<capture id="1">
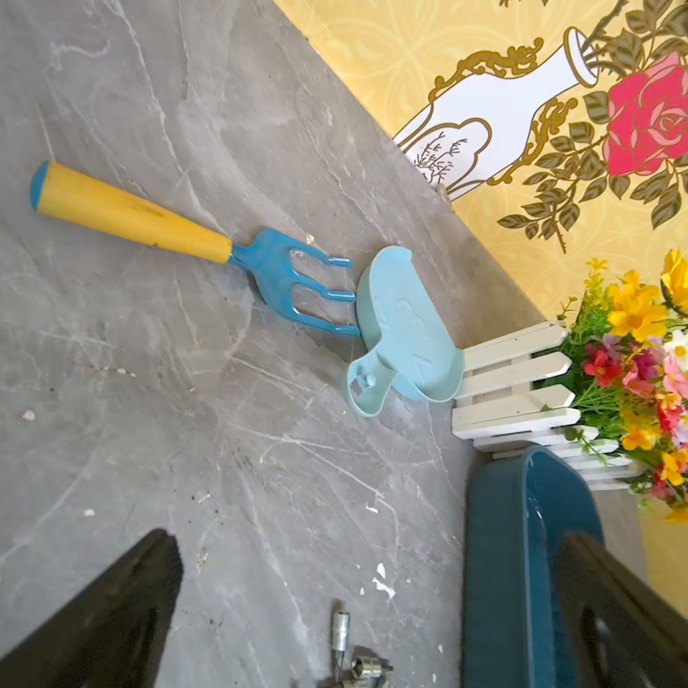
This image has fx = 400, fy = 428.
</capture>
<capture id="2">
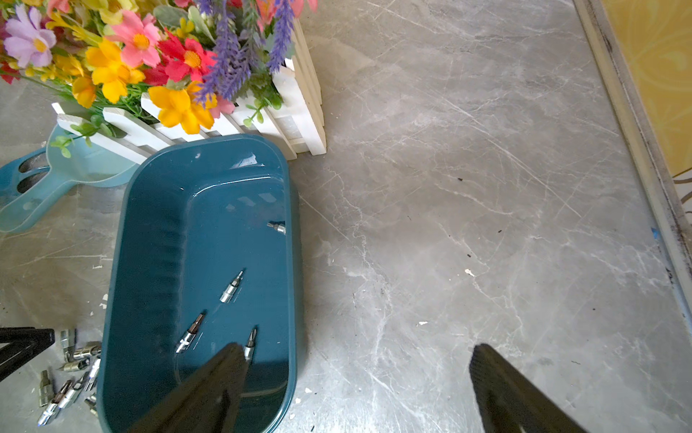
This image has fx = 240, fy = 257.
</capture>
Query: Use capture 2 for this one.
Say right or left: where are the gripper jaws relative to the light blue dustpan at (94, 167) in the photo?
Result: right
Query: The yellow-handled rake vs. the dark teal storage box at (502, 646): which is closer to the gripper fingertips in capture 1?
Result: yellow-handled rake
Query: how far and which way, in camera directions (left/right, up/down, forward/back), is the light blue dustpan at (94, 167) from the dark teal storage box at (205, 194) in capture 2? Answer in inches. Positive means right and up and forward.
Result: [-6.5, 1.4, 1.1]
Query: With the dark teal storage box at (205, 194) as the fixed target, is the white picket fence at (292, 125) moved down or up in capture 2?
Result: down
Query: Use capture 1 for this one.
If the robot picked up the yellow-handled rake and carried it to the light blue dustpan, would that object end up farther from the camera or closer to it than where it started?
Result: farther
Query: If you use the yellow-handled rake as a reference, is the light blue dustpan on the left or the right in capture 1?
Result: right
